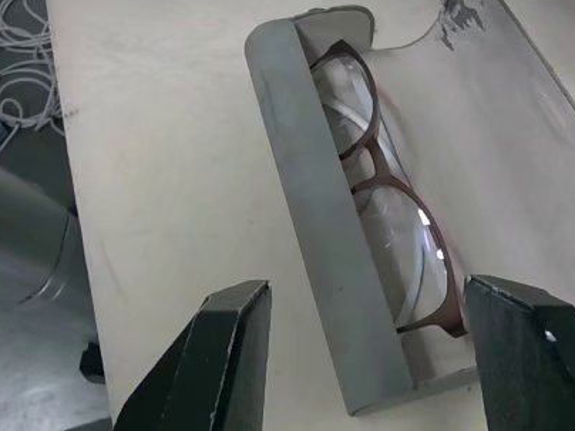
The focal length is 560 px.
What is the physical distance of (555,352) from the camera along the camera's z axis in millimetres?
68

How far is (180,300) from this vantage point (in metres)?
0.193

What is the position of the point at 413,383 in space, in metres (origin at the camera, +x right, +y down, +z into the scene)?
(0.037, 0.050, 0.163)

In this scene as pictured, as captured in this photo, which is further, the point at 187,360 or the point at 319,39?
the point at 319,39

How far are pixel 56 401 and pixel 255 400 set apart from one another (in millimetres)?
886

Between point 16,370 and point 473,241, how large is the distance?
2.811 ft

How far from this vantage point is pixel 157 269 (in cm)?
19.8

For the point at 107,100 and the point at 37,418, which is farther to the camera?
the point at 37,418

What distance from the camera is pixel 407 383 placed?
162 millimetres

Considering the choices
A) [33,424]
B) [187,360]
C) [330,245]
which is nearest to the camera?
[187,360]

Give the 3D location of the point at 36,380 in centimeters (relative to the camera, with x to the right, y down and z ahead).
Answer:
(-38.9, 25.6, 86.4)

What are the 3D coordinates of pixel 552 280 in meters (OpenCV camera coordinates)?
(0.091, 0.023, 0.188)

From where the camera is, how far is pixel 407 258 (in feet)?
0.664

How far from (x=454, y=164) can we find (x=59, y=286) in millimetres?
316

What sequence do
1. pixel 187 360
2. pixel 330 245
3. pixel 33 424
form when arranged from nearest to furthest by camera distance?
pixel 187 360 < pixel 330 245 < pixel 33 424

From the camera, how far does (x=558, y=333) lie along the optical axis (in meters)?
0.071

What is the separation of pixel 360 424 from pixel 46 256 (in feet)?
1.022

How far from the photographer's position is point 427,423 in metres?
0.170

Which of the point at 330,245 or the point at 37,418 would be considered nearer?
the point at 330,245

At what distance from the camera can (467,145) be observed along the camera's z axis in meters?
0.222

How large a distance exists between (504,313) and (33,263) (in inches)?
15.23

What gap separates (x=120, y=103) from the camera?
0.751 feet

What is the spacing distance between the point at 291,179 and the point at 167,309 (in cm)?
6.1
